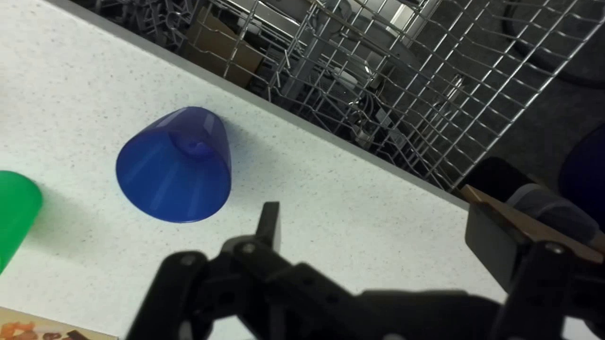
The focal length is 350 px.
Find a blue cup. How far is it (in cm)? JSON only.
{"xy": [173, 164], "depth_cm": 29.9}
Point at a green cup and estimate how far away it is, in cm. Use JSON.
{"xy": [20, 191], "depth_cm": 30.5}
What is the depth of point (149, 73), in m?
0.279
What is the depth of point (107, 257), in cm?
37.4
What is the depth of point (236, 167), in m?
0.328
